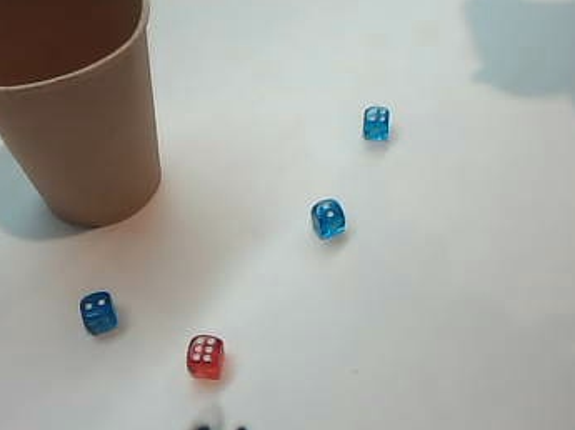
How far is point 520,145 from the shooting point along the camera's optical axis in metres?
0.345

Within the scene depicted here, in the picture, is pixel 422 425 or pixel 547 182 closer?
pixel 422 425

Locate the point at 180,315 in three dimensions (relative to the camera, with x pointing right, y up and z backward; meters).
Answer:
(-0.042, -0.039, -0.302)

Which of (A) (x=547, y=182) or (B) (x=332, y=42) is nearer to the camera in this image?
(A) (x=547, y=182)

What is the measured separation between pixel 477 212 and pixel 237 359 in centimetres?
11.9

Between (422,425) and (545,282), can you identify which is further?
(545,282)

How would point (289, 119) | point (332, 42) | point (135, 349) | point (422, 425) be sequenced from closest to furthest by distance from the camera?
point (422, 425) < point (135, 349) < point (289, 119) < point (332, 42)

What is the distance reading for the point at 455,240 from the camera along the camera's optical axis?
0.316 meters

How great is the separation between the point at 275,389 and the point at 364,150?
0.122 metres

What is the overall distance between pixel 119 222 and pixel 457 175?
151mm

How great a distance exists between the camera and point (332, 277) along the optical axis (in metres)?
0.309

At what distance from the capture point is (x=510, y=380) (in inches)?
10.95

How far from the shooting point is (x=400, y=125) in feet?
1.174

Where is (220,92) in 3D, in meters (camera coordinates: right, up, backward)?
(-0.034, 0.062, -0.378)

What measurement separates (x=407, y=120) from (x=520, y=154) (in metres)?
0.054

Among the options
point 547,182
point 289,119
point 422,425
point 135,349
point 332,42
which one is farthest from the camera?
point 332,42

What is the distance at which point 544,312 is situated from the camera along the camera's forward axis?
29.4 cm

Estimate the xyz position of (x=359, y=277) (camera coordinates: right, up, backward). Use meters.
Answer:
(0.029, -0.025, -0.308)

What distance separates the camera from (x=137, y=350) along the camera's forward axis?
0.294 meters

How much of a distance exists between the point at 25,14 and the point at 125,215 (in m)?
0.093

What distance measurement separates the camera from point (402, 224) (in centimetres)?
32.3

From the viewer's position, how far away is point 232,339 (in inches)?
11.61

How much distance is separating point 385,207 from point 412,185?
0.017 m
